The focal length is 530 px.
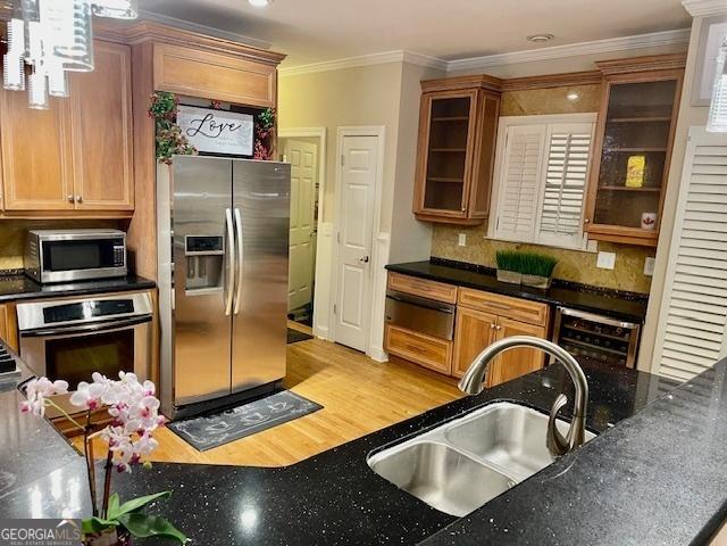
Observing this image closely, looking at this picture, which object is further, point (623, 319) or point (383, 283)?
point (383, 283)

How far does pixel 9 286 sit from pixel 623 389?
3308mm

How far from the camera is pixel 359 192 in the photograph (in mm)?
4957

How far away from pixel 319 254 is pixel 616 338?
299 centimetres

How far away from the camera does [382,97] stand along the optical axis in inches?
183

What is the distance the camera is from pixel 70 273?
3.27 metres

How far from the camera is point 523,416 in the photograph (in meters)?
1.84

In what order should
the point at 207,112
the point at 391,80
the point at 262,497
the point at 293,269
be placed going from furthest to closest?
the point at 293,269, the point at 391,80, the point at 207,112, the point at 262,497

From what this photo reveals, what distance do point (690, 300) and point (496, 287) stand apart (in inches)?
52.6

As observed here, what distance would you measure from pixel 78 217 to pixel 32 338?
85 centimetres

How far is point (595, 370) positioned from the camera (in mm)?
2193

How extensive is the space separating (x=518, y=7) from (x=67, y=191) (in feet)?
9.70

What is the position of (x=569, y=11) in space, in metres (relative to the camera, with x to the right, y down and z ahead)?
(1.25, -1.58, 3.21)

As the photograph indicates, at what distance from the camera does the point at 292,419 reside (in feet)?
11.9

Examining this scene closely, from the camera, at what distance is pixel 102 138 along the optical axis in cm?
336

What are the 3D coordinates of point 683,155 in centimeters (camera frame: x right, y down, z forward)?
(180, -66, 299)

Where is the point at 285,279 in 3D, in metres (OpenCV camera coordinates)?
(-0.57, 0.05, 3.86)

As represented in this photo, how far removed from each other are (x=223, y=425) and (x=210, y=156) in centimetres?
183

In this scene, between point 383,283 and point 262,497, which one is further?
point 383,283

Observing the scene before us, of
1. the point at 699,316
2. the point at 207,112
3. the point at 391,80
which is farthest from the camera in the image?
the point at 391,80

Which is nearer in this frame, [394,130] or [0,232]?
[0,232]

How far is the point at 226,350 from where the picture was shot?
3.64 metres

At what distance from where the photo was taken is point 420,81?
464cm
